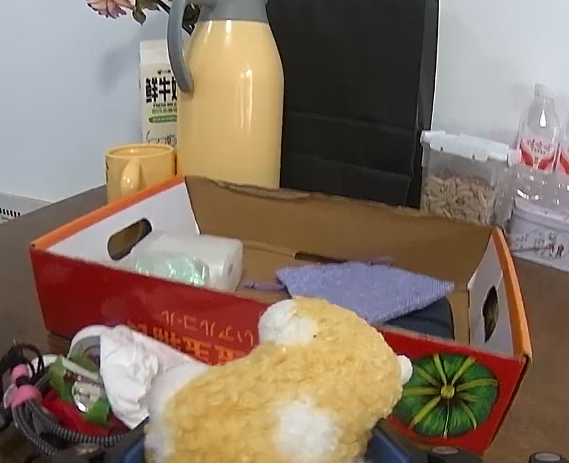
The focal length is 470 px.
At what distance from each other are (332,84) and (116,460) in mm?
614

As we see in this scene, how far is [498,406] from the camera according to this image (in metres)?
0.221

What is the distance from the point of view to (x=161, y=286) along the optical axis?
26.7cm

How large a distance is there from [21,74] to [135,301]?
1.117m

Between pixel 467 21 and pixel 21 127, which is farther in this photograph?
pixel 21 127

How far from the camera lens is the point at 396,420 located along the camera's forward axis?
24.5 cm

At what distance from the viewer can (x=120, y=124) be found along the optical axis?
973 mm

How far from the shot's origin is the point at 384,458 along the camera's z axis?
101mm

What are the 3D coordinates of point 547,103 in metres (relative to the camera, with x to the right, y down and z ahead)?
(0.367, -0.195, 0.576)

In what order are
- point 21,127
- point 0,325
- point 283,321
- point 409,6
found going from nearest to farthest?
point 283,321, point 0,325, point 409,6, point 21,127

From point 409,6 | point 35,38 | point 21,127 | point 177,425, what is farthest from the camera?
point 21,127

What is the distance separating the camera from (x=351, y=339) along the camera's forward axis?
124 millimetres

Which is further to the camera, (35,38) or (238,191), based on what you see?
(35,38)

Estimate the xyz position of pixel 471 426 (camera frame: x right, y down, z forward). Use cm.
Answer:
(10.5, 10.4, 23.0)

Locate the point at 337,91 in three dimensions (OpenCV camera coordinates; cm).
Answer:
(7.3, -19.7, 63.7)

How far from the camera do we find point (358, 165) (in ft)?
2.116

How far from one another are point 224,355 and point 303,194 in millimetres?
229

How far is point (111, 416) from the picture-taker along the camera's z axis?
0.712 ft

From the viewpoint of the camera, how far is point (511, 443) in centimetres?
24.5

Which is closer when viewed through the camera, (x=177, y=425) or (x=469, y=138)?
(x=177, y=425)

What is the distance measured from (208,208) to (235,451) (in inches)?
16.56

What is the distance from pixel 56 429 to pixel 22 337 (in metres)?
0.150

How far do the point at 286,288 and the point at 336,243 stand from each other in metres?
0.087
